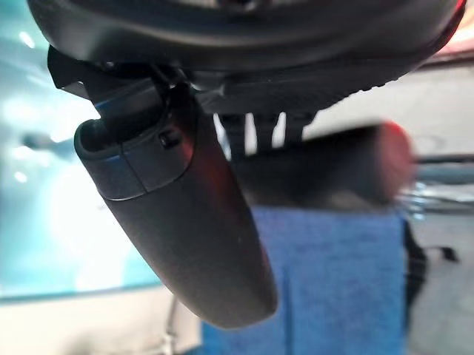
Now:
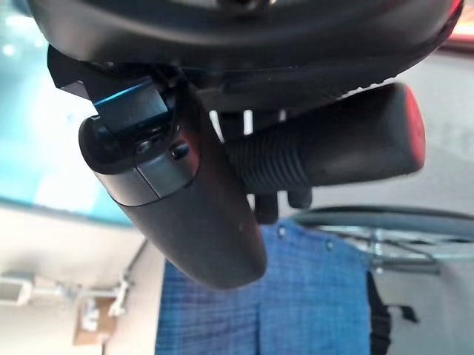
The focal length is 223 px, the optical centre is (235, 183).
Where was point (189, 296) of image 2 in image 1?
hidden
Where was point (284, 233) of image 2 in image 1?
hidden
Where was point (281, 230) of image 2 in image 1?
hidden
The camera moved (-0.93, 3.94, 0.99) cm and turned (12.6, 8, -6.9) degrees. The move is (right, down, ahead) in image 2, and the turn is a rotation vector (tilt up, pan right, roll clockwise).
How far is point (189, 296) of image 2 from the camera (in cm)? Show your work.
In image 1: hidden, so can't triangulate
Depth ≈ 19.0 cm
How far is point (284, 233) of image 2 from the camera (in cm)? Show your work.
In image 1: hidden, so can't triangulate
Depth ≈ 29.9 cm
